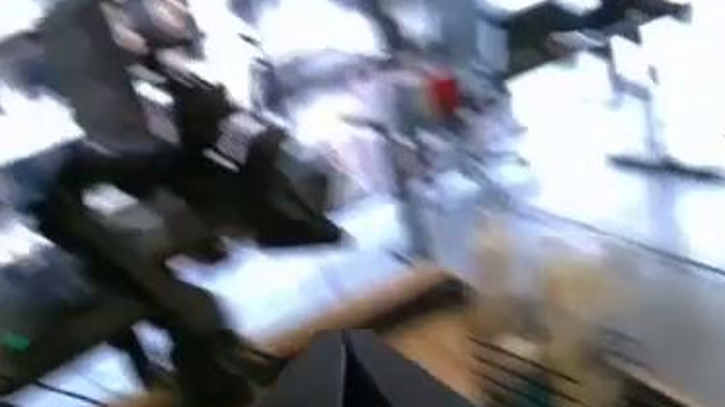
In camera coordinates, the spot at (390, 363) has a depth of 9 centimeters.
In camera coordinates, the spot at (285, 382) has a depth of 8 centimeters.
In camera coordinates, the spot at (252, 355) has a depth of 87 centimeters.
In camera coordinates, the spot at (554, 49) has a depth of 284 centimeters.
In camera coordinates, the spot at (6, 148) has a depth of 343 centimeters.
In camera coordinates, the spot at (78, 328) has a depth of 107 centimeters.
